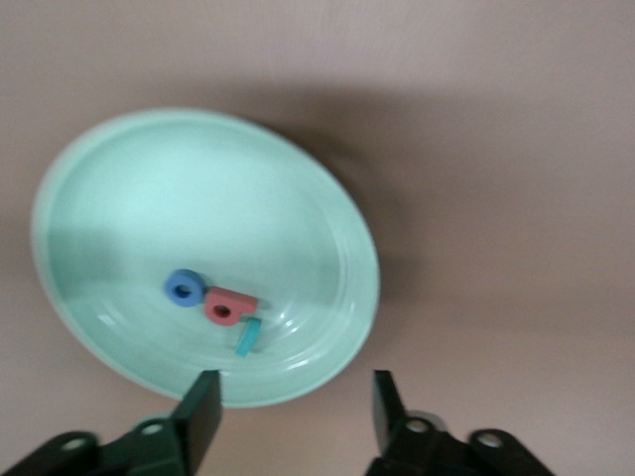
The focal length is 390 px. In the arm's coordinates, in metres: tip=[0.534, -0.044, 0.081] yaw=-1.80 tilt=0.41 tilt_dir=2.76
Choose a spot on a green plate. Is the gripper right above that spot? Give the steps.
Green plate: at (162, 190)
Going straight down, the gripper lands at: (312, 272)
Offset right in the image ≈ -0.087 m
Offset up in the image ≈ 0.054 m
Image right, in the arm's axes = (cos(yaw), sin(yaw)) = (cos(-1.80), sin(-1.80)) = (-0.227, -0.974)
Image up, in the arm's axes = (-sin(yaw), cos(yaw)) = (0.974, -0.227)
Move = offset right · image right + offset up · image up = -0.087 · (-0.227, -0.974) + 0.054 · (0.974, -0.227) = (0.072, 0.072) m
Target = tip + move = (0.534, -0.044) + (0.072, 0.072) = (0.606, 0.028) m
Length of the move = √(0.072² + 0.072²) = 0.102 m
Lined up (within 0.02 m)? 0.102 ≥ 0.02, so no
